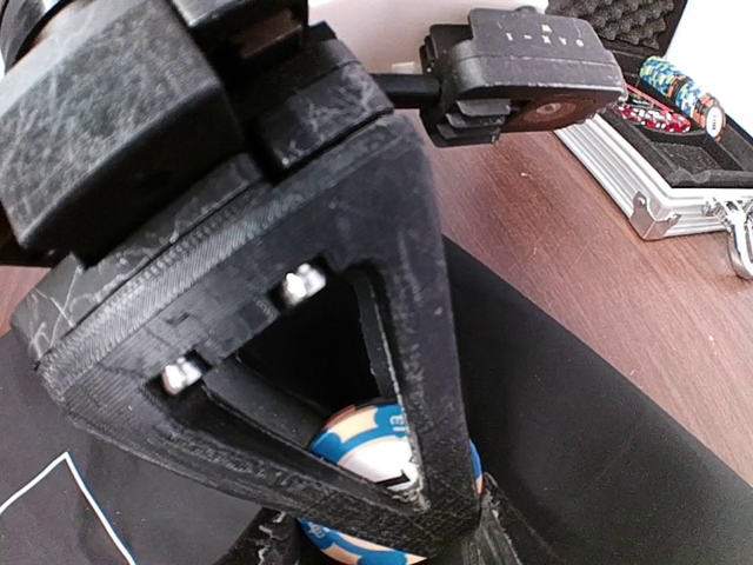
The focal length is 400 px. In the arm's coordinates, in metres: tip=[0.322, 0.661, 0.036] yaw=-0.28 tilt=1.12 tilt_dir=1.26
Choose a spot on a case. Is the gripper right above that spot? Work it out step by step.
Case: pixel (675, 183)
Where the gripper would land: (387, 493)
Offset right in the picture ≈ 0.142 m
Offset up in the picture ≈ 0.115 m
Picture right, in the arm's axes = (cos(yaw), sin(yaw)) = (cos(-0.28), sin(-0.28)) = (0.961, -0.276)
Picture up, in the arm's axes = (-sin(yaw), cos(yaw)) = (0.276, 0.961)
Move = offset right × picture right + offset up × picture up = 0.142 × (0.961, -0.276) + 0.115 × (0.276, 0.961) = (0.168, 0.071) m
Goal = tip + move = (0.322, 0.661) + (0.168, 0.071) = (0.490, 0.732) m
Distance to move = √(0.168² + 0.071²) = 0.182 m
Lined up (within 0.02 m)? 0.182 ≥ 0.02, so no
